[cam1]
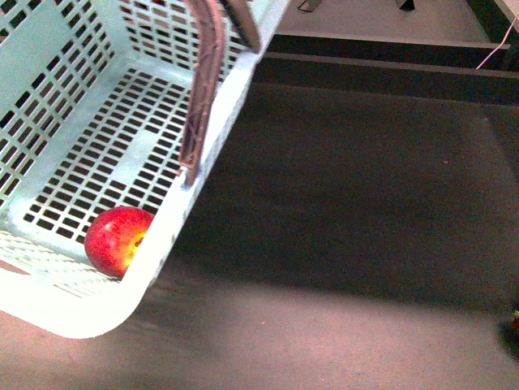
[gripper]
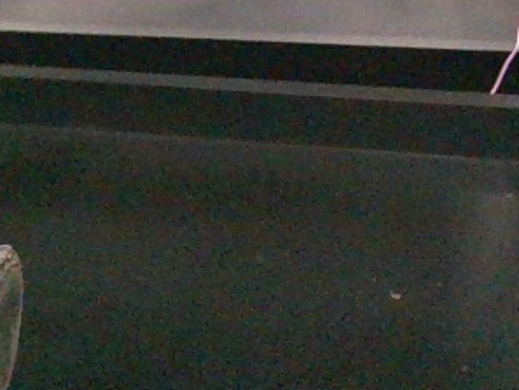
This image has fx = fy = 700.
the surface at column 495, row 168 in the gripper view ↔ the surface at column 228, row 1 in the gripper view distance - 538 mm
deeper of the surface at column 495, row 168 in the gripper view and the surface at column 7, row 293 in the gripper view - the surface at column 495, row 168 in the gripper view
